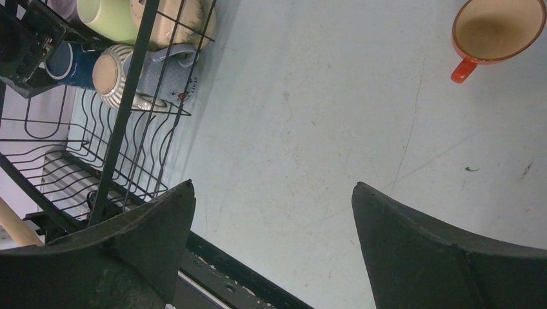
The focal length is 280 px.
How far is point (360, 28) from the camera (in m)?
0.342
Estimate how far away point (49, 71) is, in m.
0.434
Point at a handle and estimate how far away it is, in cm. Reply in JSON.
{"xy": [464, 70], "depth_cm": 25.7}
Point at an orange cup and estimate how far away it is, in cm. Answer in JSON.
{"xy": [498, 25], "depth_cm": 26.6}
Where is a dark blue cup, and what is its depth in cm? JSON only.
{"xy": [71, 62], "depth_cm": 41.9}
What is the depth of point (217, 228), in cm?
45.7
